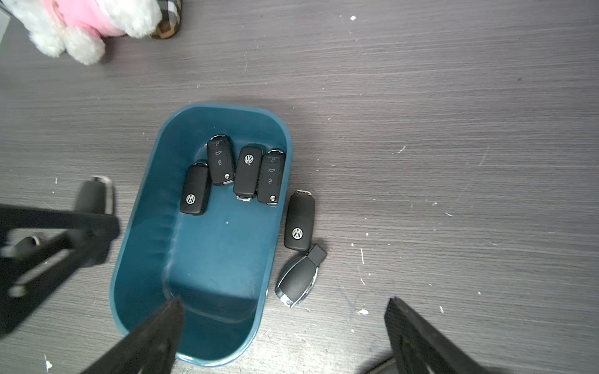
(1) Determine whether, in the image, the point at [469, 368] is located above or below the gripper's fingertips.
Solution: below
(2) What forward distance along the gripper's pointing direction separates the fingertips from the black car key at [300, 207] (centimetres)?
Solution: 15.7
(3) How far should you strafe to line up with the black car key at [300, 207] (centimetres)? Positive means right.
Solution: 0.9
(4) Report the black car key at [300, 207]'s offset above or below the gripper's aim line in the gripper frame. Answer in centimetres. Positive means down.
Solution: 4.6
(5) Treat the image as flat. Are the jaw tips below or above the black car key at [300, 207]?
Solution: below
